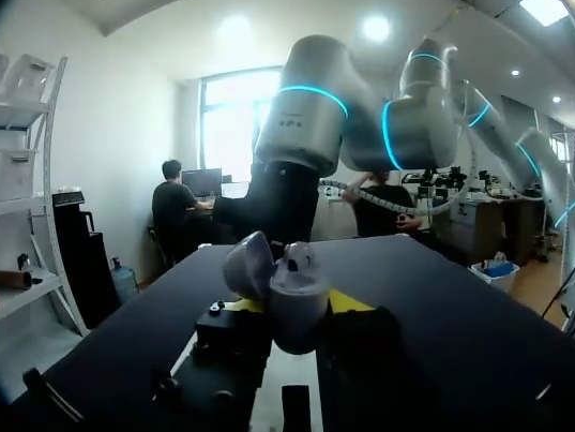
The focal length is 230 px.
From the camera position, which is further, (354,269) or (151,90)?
(151,90)

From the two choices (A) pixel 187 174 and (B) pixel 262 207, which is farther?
(A) pixel 187 174

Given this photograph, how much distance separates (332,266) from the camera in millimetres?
494

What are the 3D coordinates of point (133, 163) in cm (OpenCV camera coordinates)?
(-162.8, -52.4, 191.9)

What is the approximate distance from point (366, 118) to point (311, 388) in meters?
0.323

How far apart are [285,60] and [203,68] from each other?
42.28 inches

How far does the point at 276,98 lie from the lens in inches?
9.47

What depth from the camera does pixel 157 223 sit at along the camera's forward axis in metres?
1.806

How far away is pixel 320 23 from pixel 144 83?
2.052 m

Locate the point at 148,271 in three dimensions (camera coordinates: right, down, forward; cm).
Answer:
(-155.4, 63.7, 212.0)

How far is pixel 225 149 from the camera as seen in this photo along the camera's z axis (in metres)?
2.822

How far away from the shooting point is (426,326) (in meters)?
0.230

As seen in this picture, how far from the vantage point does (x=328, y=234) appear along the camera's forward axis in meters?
2.415

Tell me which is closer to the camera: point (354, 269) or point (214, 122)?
point (354, 269)

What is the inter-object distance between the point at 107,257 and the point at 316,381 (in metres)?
2.155

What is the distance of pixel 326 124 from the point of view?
8.62 inches

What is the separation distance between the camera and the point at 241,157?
281.1cm
